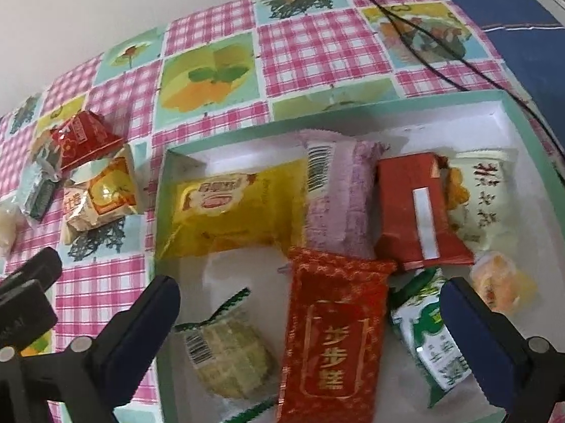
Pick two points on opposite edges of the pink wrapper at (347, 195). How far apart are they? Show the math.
Real size ≈ 4.0 cm
Edges: (307, 192), (371, 197)
Size in the image = sqrt((371 - 307)^2 + (197 - 192)^2) = 64 px
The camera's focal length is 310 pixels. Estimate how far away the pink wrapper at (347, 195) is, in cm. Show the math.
Distance from the camera = focal length * real size / size in the image = 310 * 4.0 / 64 = 19.4 cm
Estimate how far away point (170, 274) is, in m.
0.206
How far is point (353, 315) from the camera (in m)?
0.159
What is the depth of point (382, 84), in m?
0.275
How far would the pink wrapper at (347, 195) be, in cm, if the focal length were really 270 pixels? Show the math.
Distance from the camera = focal length * real size / size in the image = 270 * 4.0 / 64 = 16.9 cm
